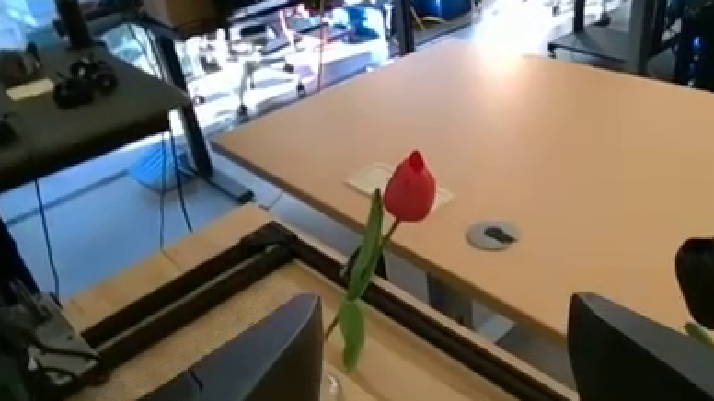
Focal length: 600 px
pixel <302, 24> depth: 3870 millimetres
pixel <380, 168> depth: 1089 millimetres
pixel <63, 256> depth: 2456 millimetres
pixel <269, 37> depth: 3743 millimetres
